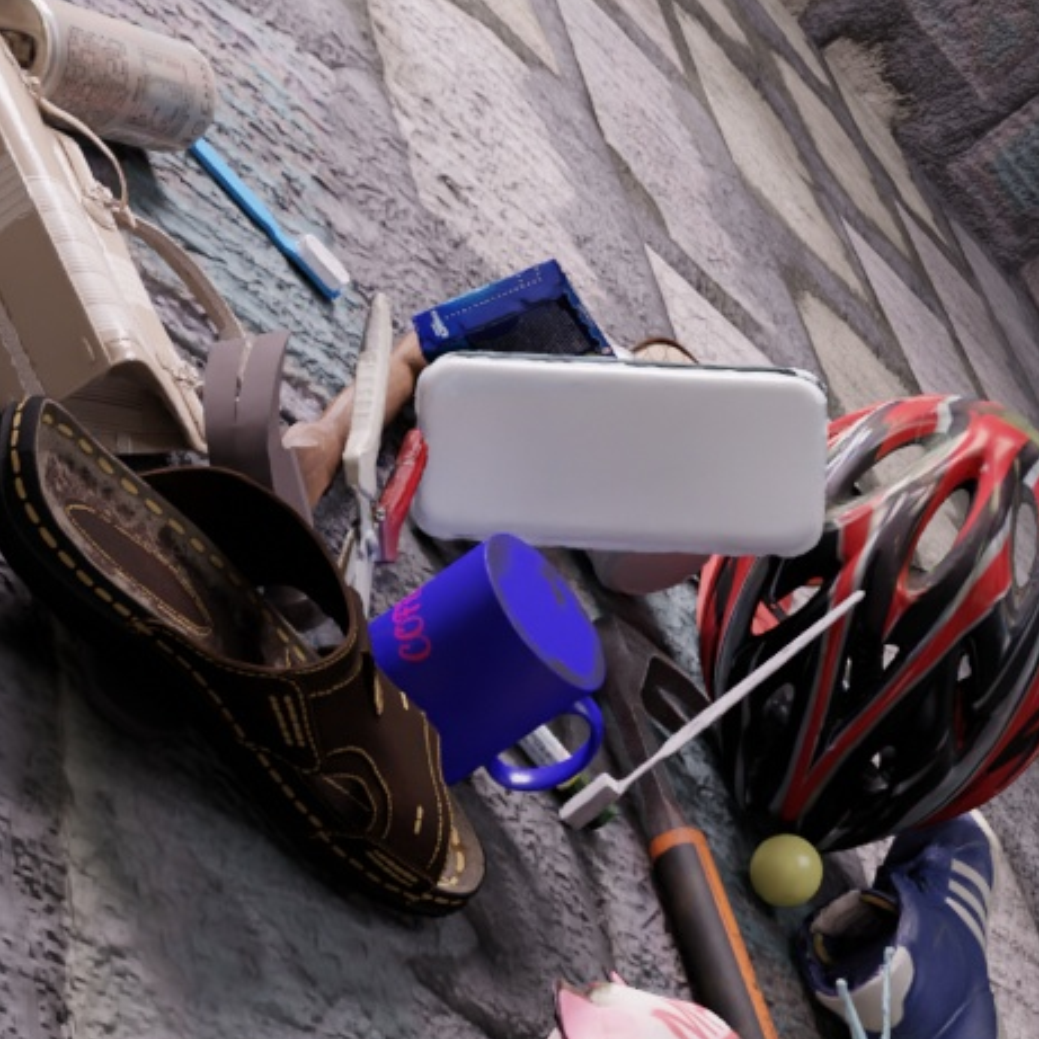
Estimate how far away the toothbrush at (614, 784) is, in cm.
96.0
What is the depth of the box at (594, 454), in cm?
107.8
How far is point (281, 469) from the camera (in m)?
0.946
